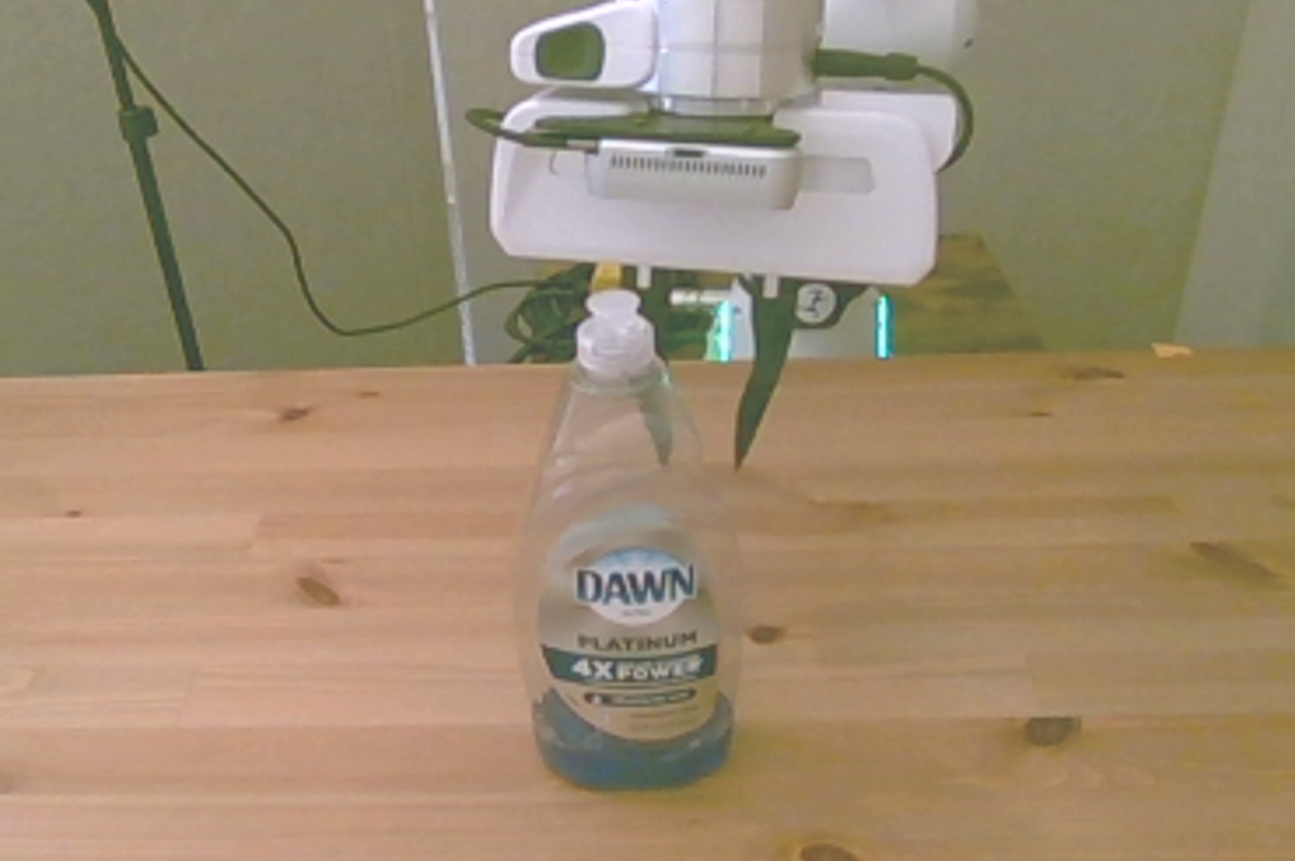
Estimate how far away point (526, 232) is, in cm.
63.0
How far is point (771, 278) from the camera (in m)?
0.62
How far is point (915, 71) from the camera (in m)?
0.58
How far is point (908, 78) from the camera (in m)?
0.58
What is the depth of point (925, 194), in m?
0.58
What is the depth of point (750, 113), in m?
0.58
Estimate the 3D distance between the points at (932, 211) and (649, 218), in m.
0.12
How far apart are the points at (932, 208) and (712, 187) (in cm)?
9.5
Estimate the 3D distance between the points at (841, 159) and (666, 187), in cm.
7.7
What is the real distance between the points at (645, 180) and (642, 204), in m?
0.01
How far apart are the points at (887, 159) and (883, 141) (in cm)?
0.7
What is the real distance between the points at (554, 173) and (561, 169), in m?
0.004
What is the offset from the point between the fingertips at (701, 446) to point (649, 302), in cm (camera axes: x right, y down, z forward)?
-2.7, -6.6, -3.3
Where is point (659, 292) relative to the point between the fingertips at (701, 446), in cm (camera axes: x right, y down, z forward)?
-2.2, -7.0, -3.6
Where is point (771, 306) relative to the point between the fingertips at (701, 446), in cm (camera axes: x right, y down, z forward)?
2.8, -6.3, -4.6
